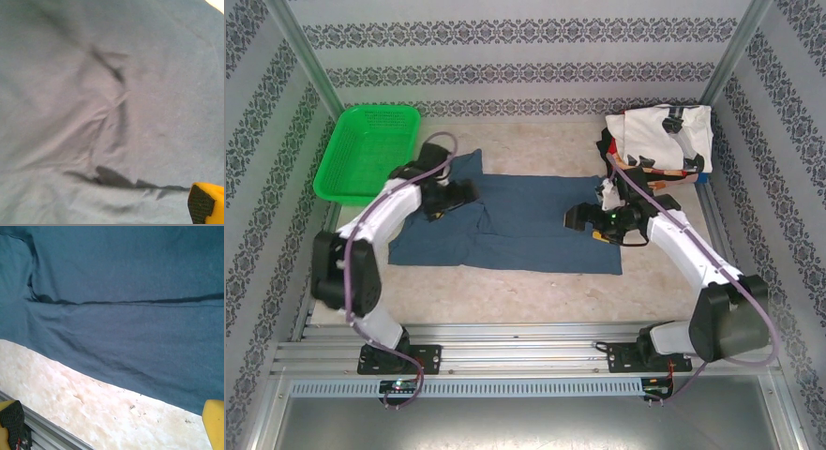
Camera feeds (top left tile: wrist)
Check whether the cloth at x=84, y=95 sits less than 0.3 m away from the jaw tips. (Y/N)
Y
